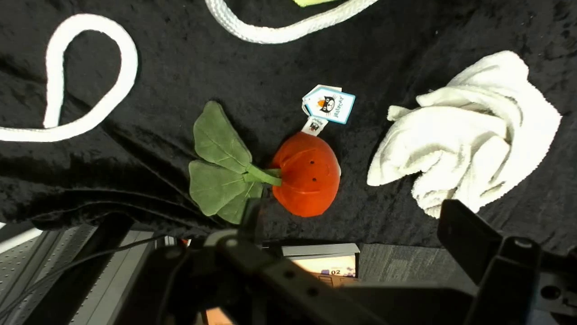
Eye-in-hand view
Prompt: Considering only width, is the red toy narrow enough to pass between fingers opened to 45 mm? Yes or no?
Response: No

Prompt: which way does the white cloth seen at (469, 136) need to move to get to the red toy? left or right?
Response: Left

